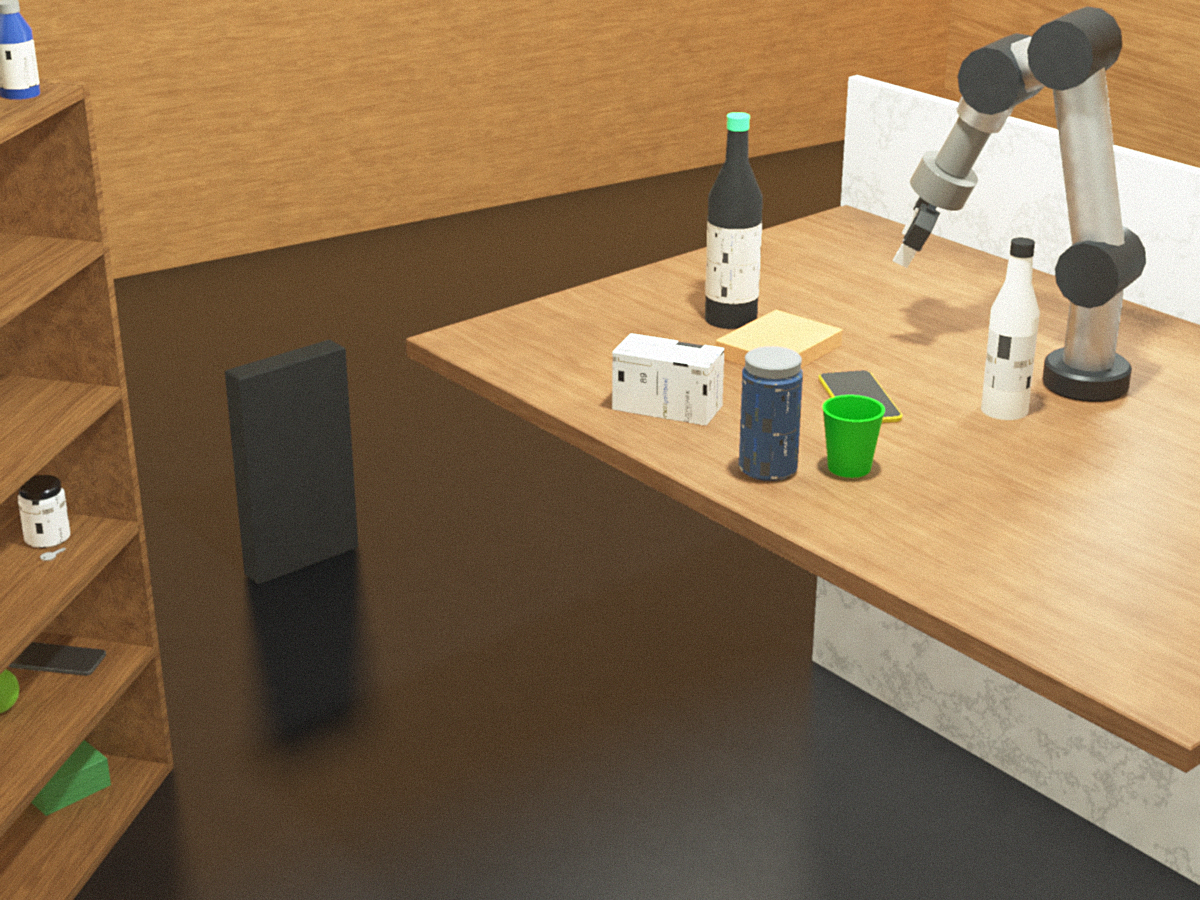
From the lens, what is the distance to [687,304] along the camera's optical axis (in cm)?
270.7

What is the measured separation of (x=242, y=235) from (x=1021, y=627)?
3.974 metres

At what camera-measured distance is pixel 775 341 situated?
2519 mm

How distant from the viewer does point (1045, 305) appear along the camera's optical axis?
106.52 inches

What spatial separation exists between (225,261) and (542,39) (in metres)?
1.222

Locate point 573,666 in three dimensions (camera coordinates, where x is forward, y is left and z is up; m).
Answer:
(3.509, 0.051, -0.413)

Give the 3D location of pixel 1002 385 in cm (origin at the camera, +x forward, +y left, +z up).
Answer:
(233.7, -51.1, 8.2)

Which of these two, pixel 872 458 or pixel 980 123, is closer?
pixel 872 458

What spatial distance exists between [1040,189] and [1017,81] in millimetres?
499

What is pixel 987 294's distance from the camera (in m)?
2.744

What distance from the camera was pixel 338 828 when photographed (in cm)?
306.9

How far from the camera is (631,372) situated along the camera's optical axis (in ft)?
7.698

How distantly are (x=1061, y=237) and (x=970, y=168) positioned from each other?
405 millimetres

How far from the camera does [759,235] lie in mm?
2581

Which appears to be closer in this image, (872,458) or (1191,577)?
(1191,577)

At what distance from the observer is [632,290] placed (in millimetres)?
2757

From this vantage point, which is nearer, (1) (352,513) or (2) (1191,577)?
(2) (1191,577)
